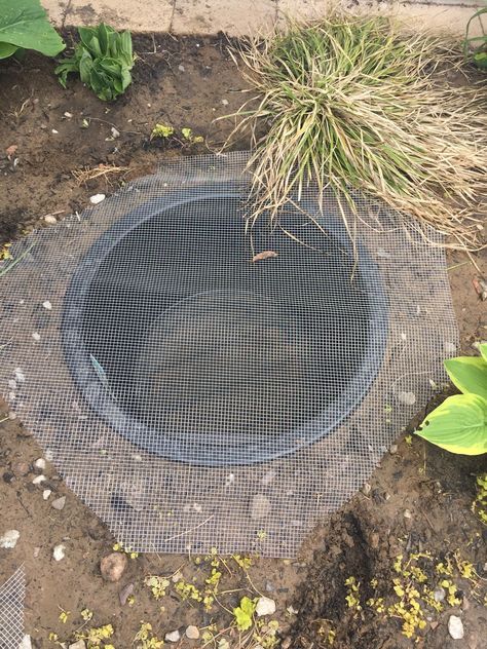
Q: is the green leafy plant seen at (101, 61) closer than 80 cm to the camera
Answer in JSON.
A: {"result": false}
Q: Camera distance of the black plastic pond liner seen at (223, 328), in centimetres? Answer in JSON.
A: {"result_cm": 116.2}
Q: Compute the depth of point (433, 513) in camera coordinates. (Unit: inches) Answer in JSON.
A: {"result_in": 41.1}
